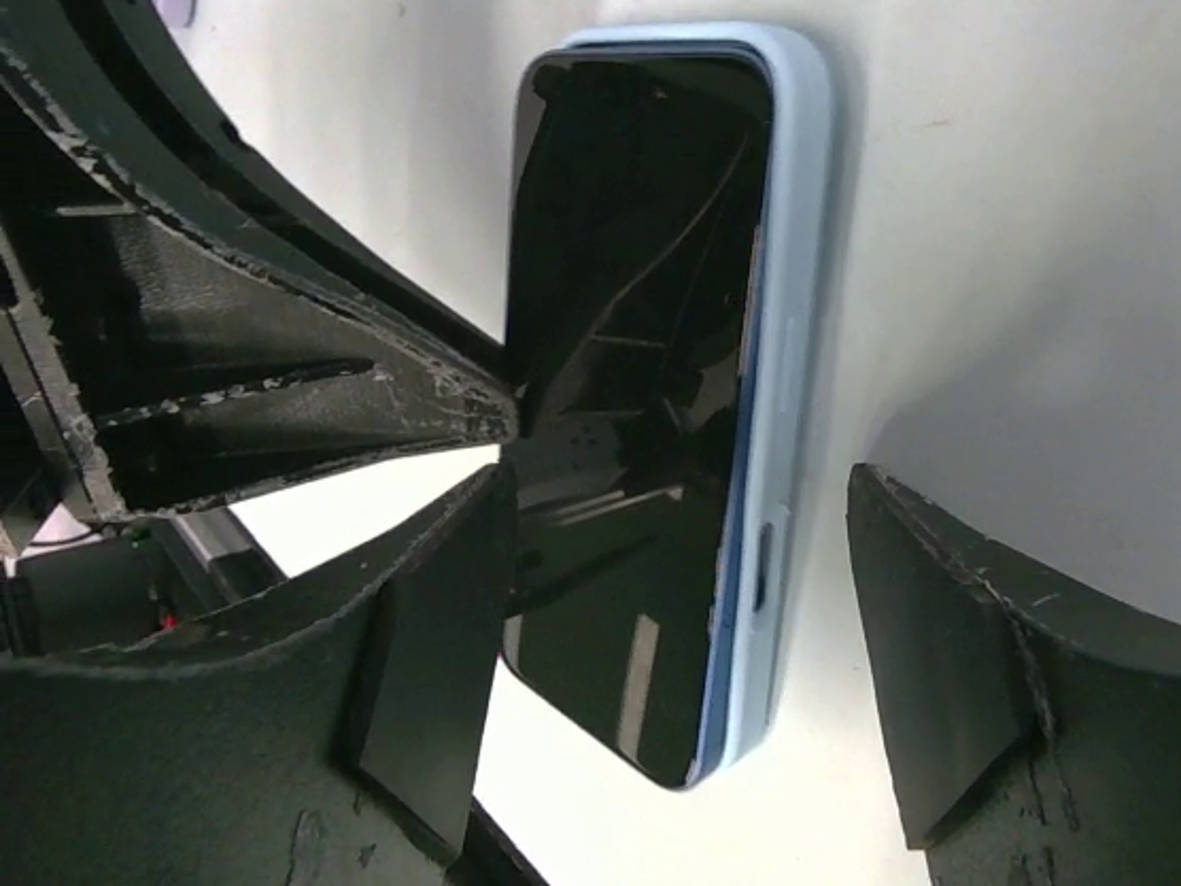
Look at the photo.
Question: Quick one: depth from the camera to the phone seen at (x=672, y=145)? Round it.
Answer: 15 centimeters.

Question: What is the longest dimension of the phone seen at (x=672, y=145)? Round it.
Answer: 15 centimeters.

